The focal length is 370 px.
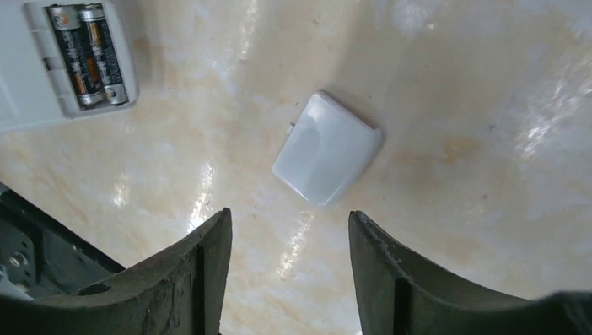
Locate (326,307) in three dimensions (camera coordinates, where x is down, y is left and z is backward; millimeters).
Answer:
(81, -18, -210)

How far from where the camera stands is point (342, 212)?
17.7 cm

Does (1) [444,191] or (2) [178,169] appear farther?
(2) [178,169]

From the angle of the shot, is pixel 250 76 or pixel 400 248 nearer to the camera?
pixel 400 248

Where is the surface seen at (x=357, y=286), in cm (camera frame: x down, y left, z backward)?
(4.2, -2.2, -13.0)

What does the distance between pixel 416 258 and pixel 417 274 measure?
0.038 feet

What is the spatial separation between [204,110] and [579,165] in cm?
16.1

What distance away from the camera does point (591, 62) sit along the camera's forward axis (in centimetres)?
11.4

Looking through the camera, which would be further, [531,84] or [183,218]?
[183,218]

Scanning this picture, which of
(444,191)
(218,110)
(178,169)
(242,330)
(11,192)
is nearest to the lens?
(444,191)

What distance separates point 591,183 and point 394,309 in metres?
0.100

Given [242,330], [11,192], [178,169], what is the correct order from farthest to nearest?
[11,192]
[242,330]
[178,169]

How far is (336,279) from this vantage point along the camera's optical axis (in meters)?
0.198

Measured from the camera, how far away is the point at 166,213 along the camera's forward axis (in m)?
0.232

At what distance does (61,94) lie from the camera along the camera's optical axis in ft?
0.516

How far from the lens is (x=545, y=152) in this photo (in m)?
0.131

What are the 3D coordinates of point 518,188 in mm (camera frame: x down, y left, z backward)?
(8, -86, -140)

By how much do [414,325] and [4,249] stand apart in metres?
0.386

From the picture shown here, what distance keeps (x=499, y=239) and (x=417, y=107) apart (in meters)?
0.066

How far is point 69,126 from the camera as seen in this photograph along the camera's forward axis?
233 millimetres

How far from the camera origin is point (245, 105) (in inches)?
6.83

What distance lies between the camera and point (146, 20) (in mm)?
175
